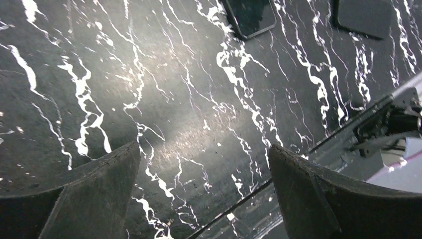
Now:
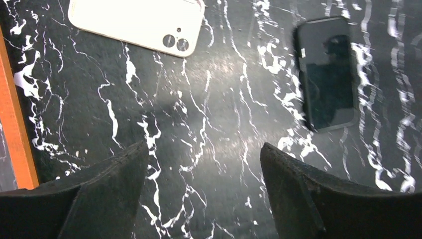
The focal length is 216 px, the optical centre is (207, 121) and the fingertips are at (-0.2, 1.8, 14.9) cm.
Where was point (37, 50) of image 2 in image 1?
out of view
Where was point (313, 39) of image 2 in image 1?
out of view
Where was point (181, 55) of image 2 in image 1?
out of view
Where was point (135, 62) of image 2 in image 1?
out of view
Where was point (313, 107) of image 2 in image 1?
[237, 16]
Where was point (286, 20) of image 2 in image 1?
out of view
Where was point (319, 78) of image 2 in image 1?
out of view
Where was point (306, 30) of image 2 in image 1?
out of view
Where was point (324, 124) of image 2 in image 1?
[251, 30]
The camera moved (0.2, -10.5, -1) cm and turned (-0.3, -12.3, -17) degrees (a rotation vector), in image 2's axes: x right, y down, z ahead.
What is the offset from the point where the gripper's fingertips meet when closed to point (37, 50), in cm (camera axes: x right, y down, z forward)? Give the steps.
Same point in image 1: out of view, so can't triangulate
Depth ≈ 25.7 cm
Right of the camera ≈ -20.5 cm
Down from the camera ≈ -8.7 cm
Offset = (right, down, depth) - fingertips = (-20.5, -8.7, 25.7) - (-0.2, 1.8, 14.9) = (-20.3, -10.5, 10.8) cm
Would closing now pinch that exact spot? no
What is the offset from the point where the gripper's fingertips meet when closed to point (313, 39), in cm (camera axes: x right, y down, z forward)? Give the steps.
Same point in image 1: out of view, so can't triangulate
Depth ≈ 28.5 cm
Right of the camera ≈ 14.2 cm
Down from the camera ≈ -11.0 cm
Offset = (right, down, depth) - fingertips = (14.2, -11.0, 28.5) - (-0.2, 1.8, 14.9) = (14.4, -12.8, 13.6) cm
Would closing now pinch that exact spot? no
